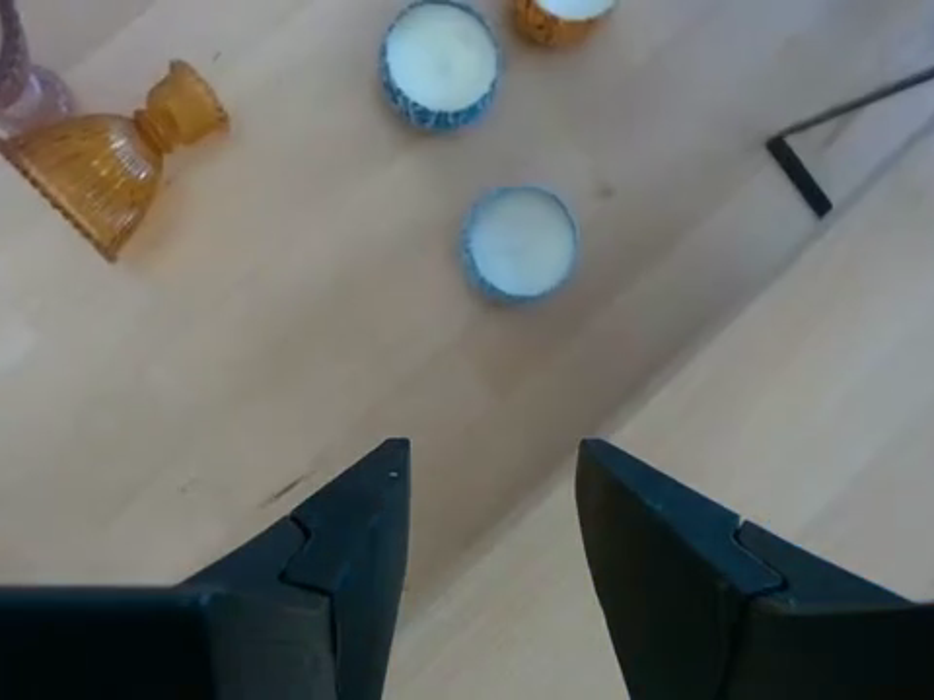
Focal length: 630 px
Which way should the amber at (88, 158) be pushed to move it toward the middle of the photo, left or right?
Right.

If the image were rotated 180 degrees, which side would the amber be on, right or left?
Right.

